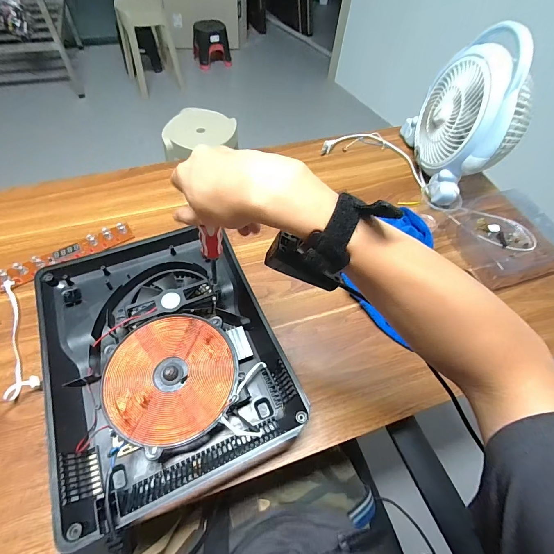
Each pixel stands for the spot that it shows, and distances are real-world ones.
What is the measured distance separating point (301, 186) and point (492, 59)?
56.9 centimetres

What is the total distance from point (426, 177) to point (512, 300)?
12.40 inches

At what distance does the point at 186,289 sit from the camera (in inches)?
18.26

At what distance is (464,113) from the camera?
58.2 cm

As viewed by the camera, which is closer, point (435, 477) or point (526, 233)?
point (435, 477)

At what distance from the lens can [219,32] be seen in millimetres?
2339

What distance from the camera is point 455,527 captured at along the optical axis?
1.428 feet

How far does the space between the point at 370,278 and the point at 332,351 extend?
25.2cm

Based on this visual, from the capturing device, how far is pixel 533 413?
0.714 ft

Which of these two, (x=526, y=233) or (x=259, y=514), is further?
(x=526, y=233)

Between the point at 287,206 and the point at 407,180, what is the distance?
56.6 cm

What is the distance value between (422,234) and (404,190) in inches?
6.16

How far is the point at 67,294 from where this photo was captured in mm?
463

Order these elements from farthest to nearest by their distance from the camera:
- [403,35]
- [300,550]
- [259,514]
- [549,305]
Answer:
[403,35], [549,305], [259,514], [300,550]

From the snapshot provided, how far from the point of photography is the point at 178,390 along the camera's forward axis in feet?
1.246

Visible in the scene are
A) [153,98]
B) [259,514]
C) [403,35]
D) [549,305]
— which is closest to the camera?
[259,514]

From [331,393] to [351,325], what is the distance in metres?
0.109

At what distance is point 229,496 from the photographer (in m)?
0.469

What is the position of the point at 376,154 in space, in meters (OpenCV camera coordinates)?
(0.230, -0.284, 0.742)

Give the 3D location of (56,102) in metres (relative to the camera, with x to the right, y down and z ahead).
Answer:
(-1.417, -1.124, 2.060)

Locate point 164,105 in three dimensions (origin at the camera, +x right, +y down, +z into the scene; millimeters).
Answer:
(-800, -1218, 2268)

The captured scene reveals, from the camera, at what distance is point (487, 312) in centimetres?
23.5

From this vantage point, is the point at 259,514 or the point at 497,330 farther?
the point at 259,514
